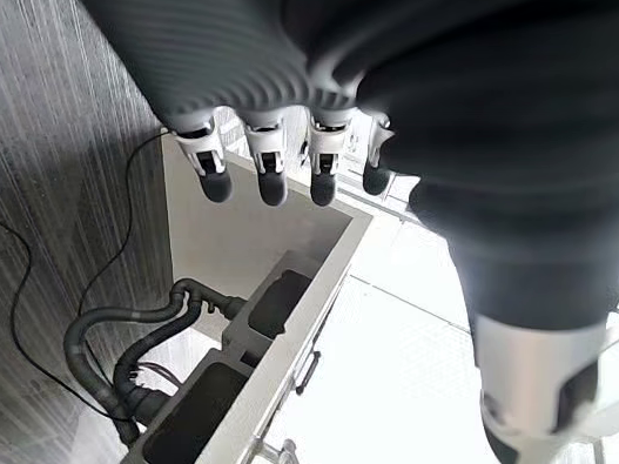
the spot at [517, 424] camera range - 74 millimetres
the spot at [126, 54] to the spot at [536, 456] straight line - 125 millimetres
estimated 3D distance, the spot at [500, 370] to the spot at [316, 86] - 75 millimetres
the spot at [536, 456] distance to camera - 75 millimetres
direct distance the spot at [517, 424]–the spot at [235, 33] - 98 millimetres
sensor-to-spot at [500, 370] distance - 72 millimetres
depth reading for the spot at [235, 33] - 74 millimetres
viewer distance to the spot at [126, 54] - 84 millimetres
